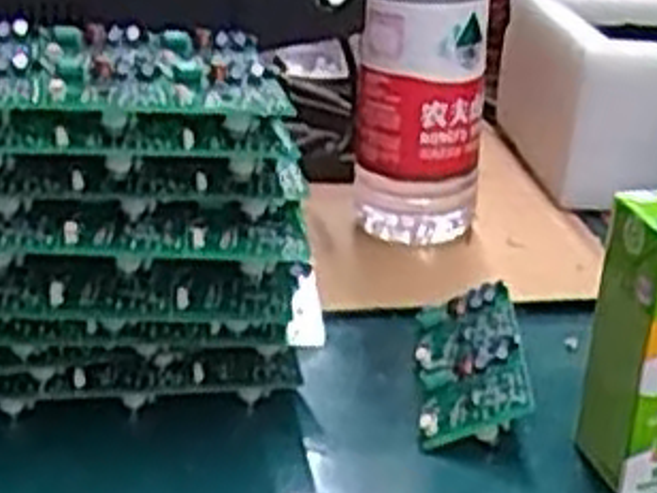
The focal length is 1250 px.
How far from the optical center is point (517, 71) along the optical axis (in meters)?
0.757

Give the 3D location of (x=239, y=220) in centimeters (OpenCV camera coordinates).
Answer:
(-3.3, -1.0, 47.3)

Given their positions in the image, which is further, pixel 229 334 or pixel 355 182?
pixel 355 182

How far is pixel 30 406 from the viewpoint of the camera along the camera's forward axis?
48.2cm

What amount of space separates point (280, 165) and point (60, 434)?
5.16 inches

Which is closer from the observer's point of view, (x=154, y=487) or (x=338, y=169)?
(x=154, y=487)

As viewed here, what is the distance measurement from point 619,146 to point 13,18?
0.368 m

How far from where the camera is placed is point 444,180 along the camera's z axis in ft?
1.983

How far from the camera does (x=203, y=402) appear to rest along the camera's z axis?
19.56 inches

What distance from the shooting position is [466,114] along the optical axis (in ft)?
1.973

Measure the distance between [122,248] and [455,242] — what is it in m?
0.220

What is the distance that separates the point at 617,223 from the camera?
433mm

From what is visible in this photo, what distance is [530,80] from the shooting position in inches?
29.39

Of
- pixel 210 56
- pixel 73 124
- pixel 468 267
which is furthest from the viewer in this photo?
pixel 468 267

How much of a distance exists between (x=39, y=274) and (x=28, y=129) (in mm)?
52

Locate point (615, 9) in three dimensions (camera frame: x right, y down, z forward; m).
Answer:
(0.194, -0.160, 0.836)

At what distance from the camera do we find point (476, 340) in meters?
0.525

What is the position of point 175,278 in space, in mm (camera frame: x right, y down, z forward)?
(-56, 12, 464)

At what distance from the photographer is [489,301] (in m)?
0.543

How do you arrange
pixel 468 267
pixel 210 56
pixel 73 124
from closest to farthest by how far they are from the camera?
pixel 73 124, pixel 210 56, pixel 468 267

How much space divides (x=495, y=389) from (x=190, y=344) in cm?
12.0

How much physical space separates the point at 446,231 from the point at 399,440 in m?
0.175

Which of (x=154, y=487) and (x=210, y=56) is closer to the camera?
(x=154, y=487)
